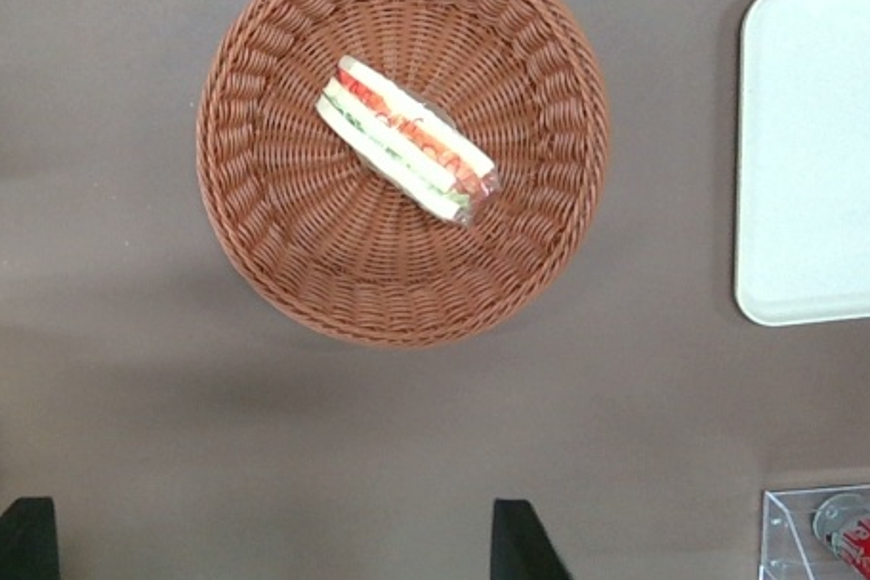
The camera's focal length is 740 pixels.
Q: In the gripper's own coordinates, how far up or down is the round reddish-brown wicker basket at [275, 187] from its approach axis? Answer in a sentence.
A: The up/down move of the end effector in its own frame that lines it up with the round reddish-brown wicker basket at [275, 187] is 0.049 meters up.
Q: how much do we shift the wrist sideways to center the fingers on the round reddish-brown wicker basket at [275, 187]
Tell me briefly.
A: Around 0.032 meters to the left.
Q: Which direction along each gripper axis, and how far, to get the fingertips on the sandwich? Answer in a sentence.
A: Move 0.061 meters to the right, 0.084 meters up and 0.339 meters forward.
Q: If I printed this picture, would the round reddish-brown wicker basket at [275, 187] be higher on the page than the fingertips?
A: Yes.
